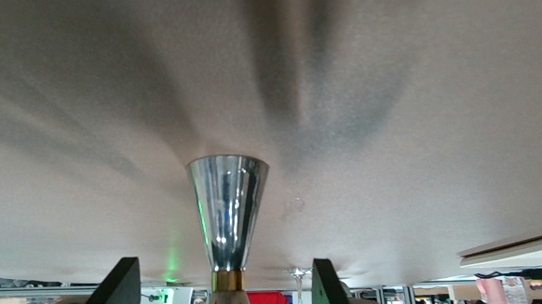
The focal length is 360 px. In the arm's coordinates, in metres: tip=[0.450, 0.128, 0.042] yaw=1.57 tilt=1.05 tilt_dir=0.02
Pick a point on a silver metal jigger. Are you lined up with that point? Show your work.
Silver metal jigger: at (227, 209)
Going straight down, the gripper lands at: (223, 178)
Error right in the picture ≈ 0.002 m
Error up in the picture ≈ 0.015 m, after correcting for the viewing angle (in raw pixels, the point is below the landing spot)
Picture right, in the arm's axes = (cos(yaw), sin(yaw)) = (cos(1.57), sin(1.57)) = (0.001, 1.000)
Picture up, in the arm's axes = (-sin(yaw), cos(yaw)) = (-1.000, 0.001)
Move = error right · picture right + error up · picture up = 0.002 · (0.001, 1.000) + 0.015 · (-1.000, 0.001) = (-0.015, 0.002) m
New position = tip + move = (0.450, 0.128) + (-0.015, 0.002) = (0.435, 0.130) m
Distance to move = √((-0.015)² + 0.002²) = 0.015 m
Lined up (within 0.02 m)? 0.015 < 0.02, so yes
